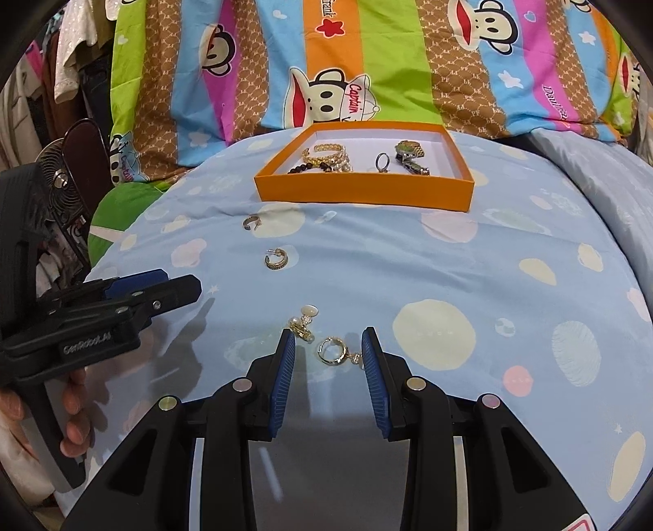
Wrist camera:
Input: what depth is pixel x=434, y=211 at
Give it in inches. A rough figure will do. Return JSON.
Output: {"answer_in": 8}
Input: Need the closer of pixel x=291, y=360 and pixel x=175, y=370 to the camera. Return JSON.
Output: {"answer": "pixel x=291, y=360"}
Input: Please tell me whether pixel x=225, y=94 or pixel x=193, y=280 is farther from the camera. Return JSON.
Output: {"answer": "pixel x=225, y=94"}
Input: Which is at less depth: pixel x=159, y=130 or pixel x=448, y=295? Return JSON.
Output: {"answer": "pixel x=448, y=295"}
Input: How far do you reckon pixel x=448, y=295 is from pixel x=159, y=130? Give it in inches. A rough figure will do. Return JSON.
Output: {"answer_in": 30}
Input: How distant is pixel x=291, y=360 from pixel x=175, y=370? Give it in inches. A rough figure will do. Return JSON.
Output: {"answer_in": 4}
